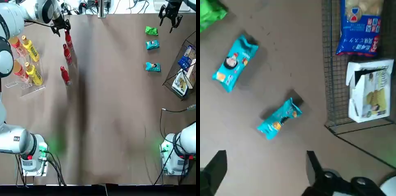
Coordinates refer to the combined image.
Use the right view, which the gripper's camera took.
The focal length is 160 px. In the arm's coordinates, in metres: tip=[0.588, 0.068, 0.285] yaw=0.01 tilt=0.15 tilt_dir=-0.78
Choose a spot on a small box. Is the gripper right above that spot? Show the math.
Small box: pixel (368, 90)
Spot straight below the gripper: (261, 96)
Error right in the image ≈ 0.264 m
Error up in the image ≈ 0.016 m
Image right, in the arm's axes = (cos(yaw), sin(yaw)) = (cos(0.01), sin(0.01)) = (1.000, 0.010)
Image up, in the arm's axes = (-sin(yaw), cos(yaw)) = (-0.010, 1.000)
Move = error right × image right + error up × image up = 0.264 × (1.000, 0.010) + 0.016 × (-0.010, 1.000) = (0.264, 0.019) m
Goal = tip + move = (0.588, 0.068) + (0.264, 0.019) = (0.852, 0.087) m
Length of the move = √(0.264² + 0.019²) = 0.265 m
Lined up (within 0.02 m)? 0.265 ≥ 0.02, so no
